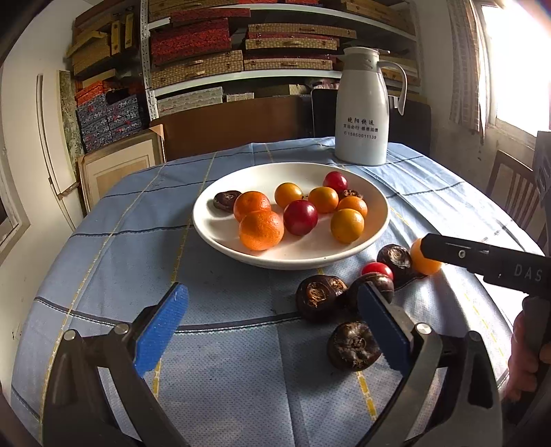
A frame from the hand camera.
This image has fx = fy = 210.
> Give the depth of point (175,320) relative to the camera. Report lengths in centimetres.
The camera is 9.2 cm from point (175,320).
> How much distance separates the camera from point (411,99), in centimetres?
Roughly 110.9 cm from the viewpoint.
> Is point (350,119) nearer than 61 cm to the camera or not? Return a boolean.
true
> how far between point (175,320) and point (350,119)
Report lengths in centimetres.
Approximately 49.5 cm.
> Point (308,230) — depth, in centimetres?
About 23.6 cm from the camera.
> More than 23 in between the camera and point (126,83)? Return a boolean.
true
